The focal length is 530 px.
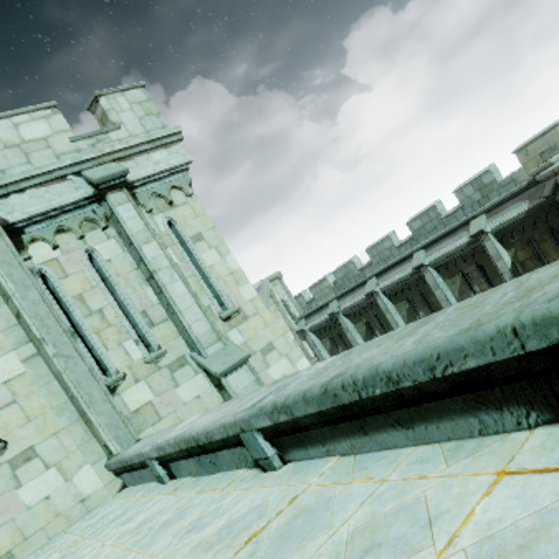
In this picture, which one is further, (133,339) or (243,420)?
(133,339)

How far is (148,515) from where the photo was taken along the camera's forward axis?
5.84 metres

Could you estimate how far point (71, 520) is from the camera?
8742 mm

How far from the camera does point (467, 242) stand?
2286 cm

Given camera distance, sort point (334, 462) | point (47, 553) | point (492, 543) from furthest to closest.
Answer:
point (47, 553)
point (334, 462)
point (492, 543)

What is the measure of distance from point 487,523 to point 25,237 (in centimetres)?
1009

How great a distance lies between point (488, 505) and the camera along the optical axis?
80.9 inches

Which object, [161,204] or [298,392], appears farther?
[161,204]

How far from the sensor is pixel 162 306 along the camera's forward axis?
11.0m

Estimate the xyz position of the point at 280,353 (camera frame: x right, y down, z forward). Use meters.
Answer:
(0.04, 1.71, 11.84)

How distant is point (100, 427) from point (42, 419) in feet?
3.54

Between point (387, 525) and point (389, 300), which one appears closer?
point (387, 525)

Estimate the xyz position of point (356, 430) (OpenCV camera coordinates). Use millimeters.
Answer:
(524, 1033, 3471)

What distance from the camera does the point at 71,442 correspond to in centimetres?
928

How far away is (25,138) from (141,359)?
4798 millimetres

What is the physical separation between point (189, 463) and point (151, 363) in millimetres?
4414

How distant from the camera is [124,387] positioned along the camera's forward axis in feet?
33.0

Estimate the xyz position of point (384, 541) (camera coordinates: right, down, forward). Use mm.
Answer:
(472, 1179, 2244)

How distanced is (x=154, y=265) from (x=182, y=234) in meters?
1.24

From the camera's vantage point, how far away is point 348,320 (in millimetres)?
30863

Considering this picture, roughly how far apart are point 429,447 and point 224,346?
27.2 feet

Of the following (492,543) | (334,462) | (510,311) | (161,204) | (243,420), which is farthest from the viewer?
(161,204)

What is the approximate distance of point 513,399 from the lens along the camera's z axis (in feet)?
7.99
